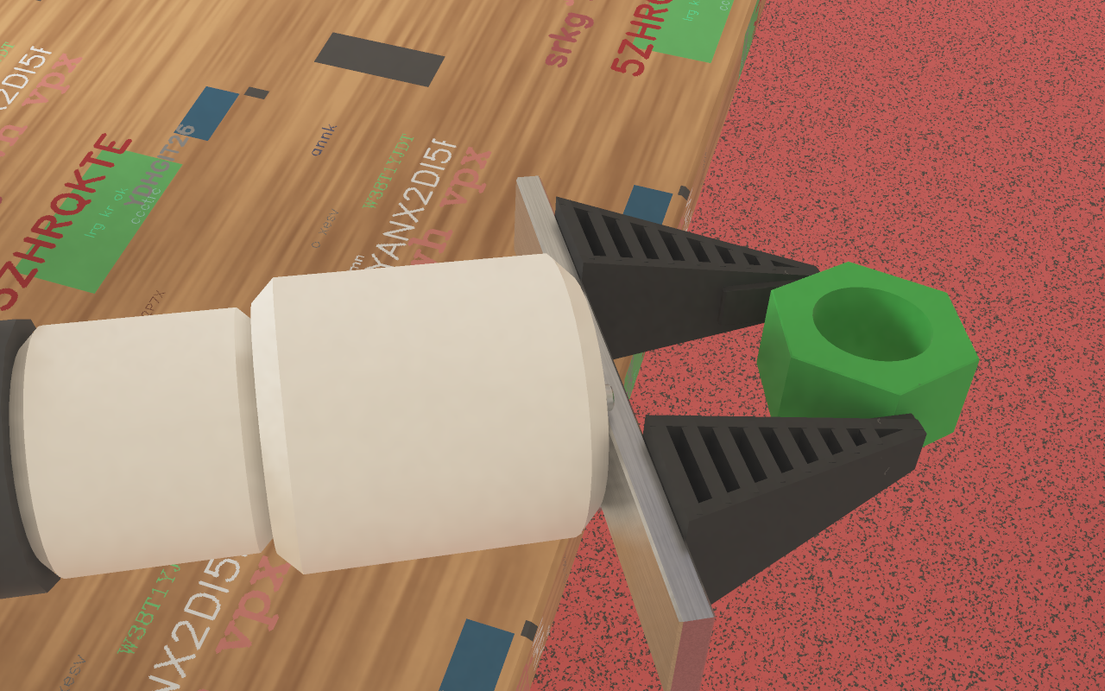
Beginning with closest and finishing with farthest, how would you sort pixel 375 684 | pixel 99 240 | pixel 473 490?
pixel 473 490 → pixel 375 684 → pixel 99 240

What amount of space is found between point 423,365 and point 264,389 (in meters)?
0.028

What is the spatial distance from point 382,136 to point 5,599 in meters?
0.207

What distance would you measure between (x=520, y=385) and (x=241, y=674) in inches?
6.61

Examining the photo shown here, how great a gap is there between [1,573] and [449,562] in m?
0.160

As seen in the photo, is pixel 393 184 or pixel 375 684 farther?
pixel 393 184

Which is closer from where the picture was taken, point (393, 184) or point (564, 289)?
point (564, 289)

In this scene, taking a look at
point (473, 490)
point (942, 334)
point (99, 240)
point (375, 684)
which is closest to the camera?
point (473, 490)

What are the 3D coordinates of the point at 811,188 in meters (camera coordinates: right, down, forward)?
(0.277, -0.168, 1.280)

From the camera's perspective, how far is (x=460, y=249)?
1.367ft

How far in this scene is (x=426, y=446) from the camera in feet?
0.680

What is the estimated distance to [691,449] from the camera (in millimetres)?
211

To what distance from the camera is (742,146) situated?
1.317m

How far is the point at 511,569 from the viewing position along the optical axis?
0.348 metres

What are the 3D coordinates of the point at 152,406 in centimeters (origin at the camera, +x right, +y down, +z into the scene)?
(-6.8, 1.0, 20.4)

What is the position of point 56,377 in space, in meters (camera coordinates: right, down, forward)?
(-0.085, 0.006, 0.204)

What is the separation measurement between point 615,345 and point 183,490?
103mm

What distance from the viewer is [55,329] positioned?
0.704 ft

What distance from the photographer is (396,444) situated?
206mm

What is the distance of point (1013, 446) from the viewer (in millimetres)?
1096

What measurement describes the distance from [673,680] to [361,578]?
17.0 cm

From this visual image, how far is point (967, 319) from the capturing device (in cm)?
117.9
